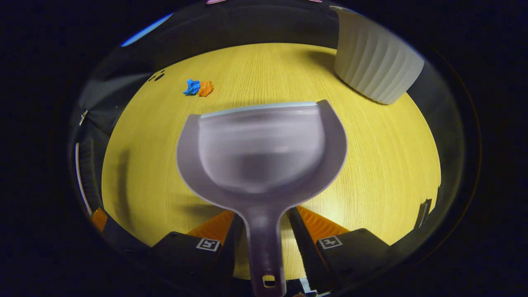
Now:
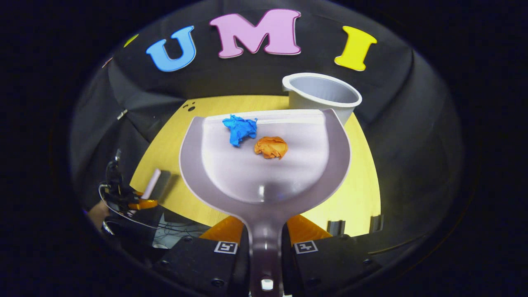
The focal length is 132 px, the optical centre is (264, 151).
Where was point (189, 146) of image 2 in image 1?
moved
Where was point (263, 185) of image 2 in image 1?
moved
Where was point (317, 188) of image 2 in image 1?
moved
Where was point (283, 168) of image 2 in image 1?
moved
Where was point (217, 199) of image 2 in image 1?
moved
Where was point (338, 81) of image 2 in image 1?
out of view
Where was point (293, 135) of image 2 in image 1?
moved
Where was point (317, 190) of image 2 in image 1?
moved
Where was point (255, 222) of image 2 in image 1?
on the gripper
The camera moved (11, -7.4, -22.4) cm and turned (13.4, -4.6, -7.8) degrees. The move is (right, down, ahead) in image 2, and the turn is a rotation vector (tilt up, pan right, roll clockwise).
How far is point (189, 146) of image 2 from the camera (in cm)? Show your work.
Same point in image 1: it moved, so can't triangulate
Estimated depth ≈ 14.4 cm
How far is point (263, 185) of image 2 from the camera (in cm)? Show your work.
Same point in image 1: it moved, so can't triangulate
Estimated depth ≈ 14.4 cm
